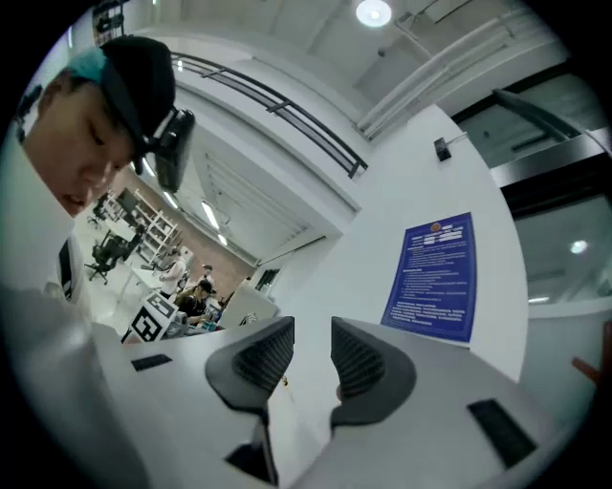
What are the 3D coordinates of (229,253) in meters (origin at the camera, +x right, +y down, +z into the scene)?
(-3.161, 0.329, 5.219)

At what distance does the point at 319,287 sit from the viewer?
101.4 centimetres

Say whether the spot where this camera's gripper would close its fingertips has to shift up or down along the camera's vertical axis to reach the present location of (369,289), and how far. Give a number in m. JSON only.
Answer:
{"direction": "down", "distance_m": 0.151}

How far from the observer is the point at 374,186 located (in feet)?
4.263

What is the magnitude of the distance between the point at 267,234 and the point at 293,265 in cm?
131.6

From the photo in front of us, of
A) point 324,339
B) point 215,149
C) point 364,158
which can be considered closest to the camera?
point 324,339

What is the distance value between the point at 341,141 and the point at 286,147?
1173mm

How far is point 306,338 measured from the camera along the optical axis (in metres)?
0.756

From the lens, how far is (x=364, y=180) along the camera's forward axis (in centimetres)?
163.1

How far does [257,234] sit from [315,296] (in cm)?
264.1

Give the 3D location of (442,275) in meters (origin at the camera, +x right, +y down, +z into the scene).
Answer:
(0.429, 0.099, 0.368)

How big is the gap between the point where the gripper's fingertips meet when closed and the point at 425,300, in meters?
0.479

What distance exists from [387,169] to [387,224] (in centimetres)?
86.1

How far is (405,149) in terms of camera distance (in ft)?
3.824

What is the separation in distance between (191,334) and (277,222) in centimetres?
220.6

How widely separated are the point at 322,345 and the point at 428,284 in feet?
1.771

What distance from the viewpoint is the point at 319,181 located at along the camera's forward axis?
3.992ft

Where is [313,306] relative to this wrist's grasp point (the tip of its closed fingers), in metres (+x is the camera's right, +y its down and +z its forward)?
(0.029, 0.358, 0.824)

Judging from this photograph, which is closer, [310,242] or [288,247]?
[310,242]

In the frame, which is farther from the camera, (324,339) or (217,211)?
(217,211)

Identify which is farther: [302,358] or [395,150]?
[395,150]

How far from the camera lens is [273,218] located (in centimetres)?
228.3

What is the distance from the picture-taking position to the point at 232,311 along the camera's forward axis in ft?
4.000

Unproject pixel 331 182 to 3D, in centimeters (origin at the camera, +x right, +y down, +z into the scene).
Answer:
(18.7, -54.6, 119.9)

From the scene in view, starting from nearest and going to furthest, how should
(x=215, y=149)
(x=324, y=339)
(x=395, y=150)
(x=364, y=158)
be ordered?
(x=324, y=339), (x=215, y=149), (x=395, y=150), (x=364, y=158)

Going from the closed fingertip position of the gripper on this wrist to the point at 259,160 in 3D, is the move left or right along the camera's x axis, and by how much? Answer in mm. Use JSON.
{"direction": "left", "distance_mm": 390}

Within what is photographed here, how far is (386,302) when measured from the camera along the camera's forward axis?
1.633ft
